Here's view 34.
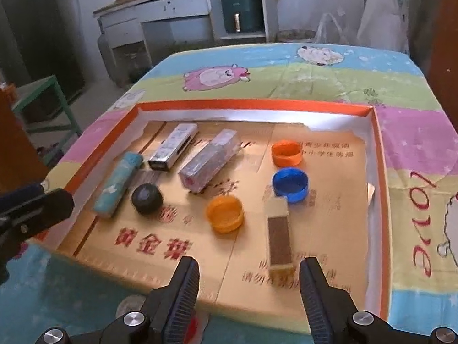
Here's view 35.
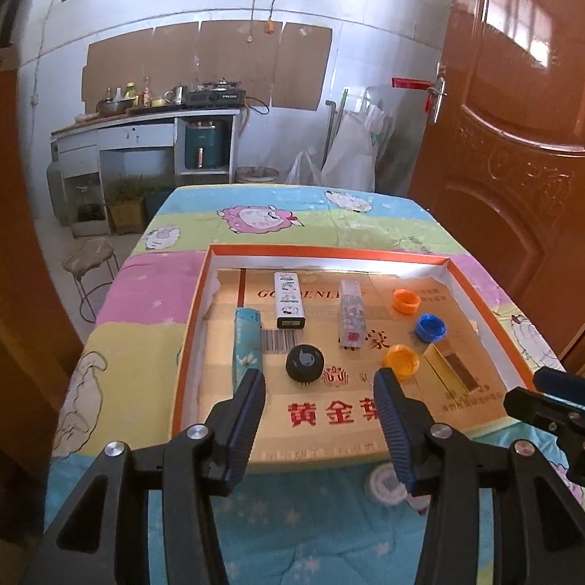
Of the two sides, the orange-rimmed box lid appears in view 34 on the right.
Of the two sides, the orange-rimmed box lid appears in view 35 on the left.
